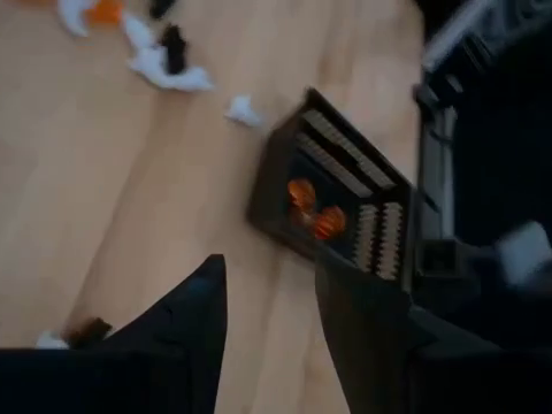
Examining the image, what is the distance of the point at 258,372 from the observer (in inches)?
10.50

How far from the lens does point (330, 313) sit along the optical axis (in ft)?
0.309

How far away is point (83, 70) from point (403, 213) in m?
0.280

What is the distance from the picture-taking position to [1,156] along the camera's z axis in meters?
0.177

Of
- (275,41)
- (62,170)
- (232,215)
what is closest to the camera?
(62,170)

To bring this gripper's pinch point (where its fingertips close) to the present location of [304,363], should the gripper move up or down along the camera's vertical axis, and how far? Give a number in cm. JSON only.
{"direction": "down", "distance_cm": 10.6}

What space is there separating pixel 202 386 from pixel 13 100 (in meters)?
0.194

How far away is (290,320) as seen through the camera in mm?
298

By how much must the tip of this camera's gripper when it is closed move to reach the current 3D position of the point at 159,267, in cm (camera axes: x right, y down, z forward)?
(-7.4, 1.8, 11.8)

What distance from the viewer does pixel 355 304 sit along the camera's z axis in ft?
0.262

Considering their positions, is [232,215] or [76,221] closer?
[76,221]

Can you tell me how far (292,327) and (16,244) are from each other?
204 mm

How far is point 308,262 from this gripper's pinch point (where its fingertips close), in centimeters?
21.8

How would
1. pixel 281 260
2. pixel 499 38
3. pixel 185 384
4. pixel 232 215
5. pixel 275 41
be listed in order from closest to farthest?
pixel 185 384 → pixel 232 215 → pixel 281 260 → pixel 275 41 → pixel 499 38

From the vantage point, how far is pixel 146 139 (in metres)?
0.237

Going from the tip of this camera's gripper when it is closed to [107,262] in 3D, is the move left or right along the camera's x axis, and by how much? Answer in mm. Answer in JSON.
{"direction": "left", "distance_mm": 97}

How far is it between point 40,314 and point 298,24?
34.2 cm

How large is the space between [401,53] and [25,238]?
0.526m

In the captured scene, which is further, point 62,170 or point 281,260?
point 281,260

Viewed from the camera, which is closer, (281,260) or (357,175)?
(281,260)

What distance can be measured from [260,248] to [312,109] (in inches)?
4.53

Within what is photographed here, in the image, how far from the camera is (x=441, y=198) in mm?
541

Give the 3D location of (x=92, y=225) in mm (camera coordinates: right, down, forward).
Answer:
(-105, 11, 203)

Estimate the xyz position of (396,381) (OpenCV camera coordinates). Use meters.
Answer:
(0.021, 0.030, 0.066)

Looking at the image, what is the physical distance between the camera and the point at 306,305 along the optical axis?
0.314 m

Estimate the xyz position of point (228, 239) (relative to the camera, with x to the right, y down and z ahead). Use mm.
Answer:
(-35, 24, 269)

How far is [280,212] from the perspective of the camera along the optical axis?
9.58 inches
